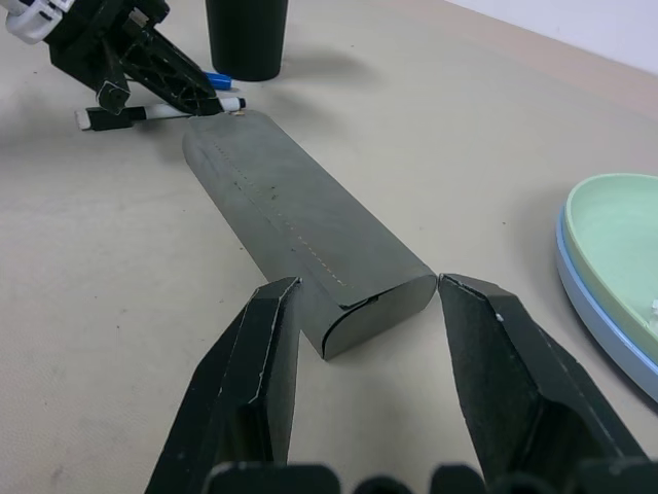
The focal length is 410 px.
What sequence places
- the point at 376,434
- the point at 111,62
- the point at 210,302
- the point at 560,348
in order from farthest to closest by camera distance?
the point at 111,62 → the point at 210,302 → the point at 376,434 → the point at 560,348

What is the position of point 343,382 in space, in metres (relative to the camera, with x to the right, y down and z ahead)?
(0.008, 0.050, 0.149)

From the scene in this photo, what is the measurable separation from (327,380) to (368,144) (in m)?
0.183

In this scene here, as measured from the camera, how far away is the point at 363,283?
15.5 cm

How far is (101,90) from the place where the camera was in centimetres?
21.5

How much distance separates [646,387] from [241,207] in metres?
0.183

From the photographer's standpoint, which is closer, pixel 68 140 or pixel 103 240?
pixel 103 240

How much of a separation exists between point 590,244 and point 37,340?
268 millimetres

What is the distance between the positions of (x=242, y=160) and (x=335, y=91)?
0.168 metres

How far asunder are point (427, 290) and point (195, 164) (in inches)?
5.75

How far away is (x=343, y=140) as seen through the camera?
0.285 m

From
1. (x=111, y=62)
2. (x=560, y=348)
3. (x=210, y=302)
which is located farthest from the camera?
(x=111, y=62)

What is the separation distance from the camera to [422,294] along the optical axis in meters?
0.173

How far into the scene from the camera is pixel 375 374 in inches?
6.01

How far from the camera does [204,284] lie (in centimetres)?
17.7

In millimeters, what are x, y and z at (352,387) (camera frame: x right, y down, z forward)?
(10, 52, 147)

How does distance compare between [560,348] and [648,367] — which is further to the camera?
[648,367]

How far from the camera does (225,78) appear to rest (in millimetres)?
319

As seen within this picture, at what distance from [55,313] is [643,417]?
233 mm

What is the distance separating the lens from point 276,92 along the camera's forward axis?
1.087 feet

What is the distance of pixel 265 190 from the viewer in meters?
0.196

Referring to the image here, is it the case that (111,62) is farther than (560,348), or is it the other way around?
(111,62)

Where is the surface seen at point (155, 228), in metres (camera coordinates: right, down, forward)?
(-0.083, -0.009, 0.200)
